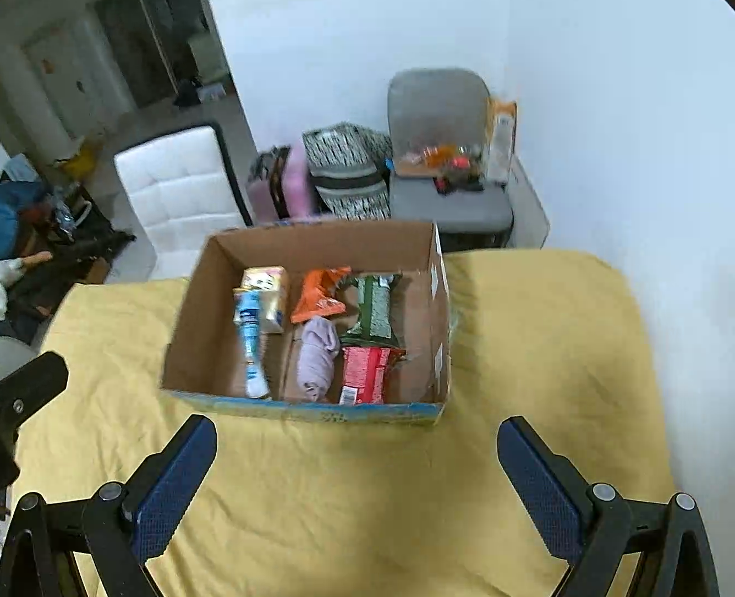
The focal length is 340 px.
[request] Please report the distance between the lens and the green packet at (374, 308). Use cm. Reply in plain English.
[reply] The depth is 44.9 cm.
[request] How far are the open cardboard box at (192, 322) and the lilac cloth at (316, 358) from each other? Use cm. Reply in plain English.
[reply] Somewhere around 18.4 cm.
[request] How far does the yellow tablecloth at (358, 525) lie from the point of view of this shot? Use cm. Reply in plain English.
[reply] I'd say 34.5 cm.
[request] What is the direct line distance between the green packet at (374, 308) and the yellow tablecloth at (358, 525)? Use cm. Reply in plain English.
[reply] Somewhere around 28.0 cm.
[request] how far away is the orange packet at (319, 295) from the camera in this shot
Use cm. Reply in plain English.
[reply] Depth: 47.3 cm.
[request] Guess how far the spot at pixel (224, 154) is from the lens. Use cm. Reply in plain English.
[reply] The camera is 80.8 cm from the spot at pixel (224, 154).
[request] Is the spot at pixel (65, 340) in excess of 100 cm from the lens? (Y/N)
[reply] N
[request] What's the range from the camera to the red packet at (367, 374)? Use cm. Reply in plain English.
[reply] Somewhere near 41.5 cm.
